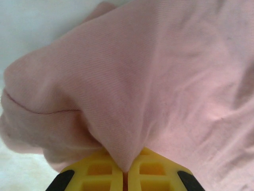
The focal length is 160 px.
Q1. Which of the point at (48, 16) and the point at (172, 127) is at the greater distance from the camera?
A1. The point at (172, 127).

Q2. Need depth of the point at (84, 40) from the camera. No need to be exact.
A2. 7 cm.

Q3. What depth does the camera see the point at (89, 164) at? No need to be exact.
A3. 7 cm.

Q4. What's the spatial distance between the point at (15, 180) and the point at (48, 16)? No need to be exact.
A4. 11 cm.

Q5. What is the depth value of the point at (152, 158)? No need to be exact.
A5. 7 cm.

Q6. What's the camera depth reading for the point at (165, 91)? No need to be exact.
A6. 12 cm.

